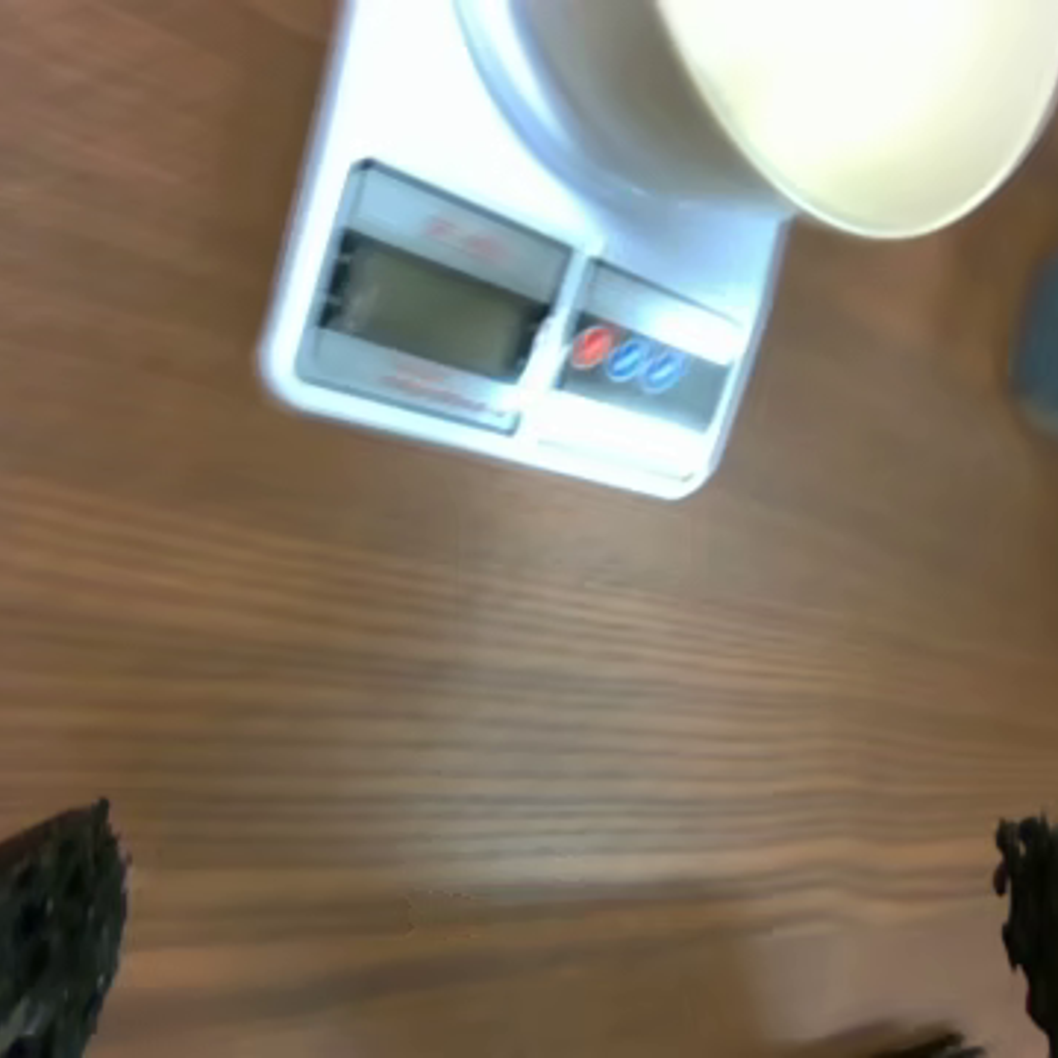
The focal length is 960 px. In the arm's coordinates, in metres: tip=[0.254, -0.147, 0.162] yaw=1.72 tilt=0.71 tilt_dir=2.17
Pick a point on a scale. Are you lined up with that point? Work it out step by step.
Scale: pixel (515, 321)
Going straight down, the gripper lands at: (139, 570)
Offset right in the image ≈ 0.095 m
Offset up in the image ≈ 0.064 m
Image right, in the arm's axes = (cos(yaw), sin(yaw)) = (cos(1.72), sin(1.72)) = (-0.149, 0.989)
Image up, in the arm's axes = (-sin(yaw), cos(yaw)) = (-0.989, -0.149)
Move = offset right × image right + offset up × image up = 0.095 × (-0.149, 0.989) + 0.064 × (-0.989, -0.149) = (-0.077, 0.084) m
Goal = tip + move = (0.254, -0.147) + (-0.077, 0.084) = (0.177, -0.063) m
Length of the move = √((-0.077)² + 0.084²) = 0.114 m
Lined up (within 0.02 m)? 0.114 ≥ 0.02, so no
